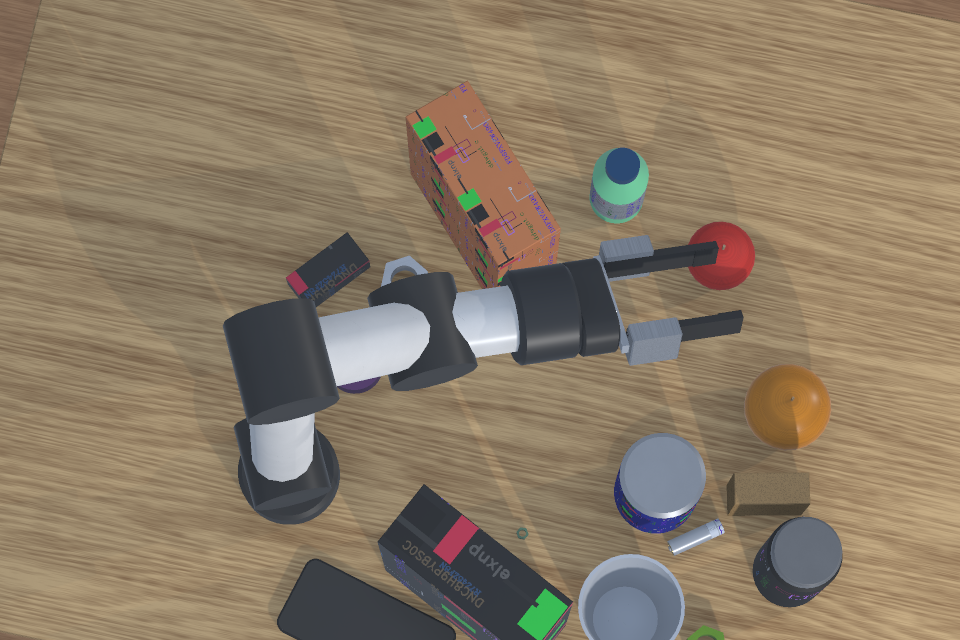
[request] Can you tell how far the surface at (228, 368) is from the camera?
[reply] 2.52 meters.
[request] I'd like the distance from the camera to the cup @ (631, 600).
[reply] 2.48 meters.
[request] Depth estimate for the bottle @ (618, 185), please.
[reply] 2.45 meters.
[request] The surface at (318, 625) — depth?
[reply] 2.47 meters.
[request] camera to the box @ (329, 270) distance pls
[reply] 2.51 meters.
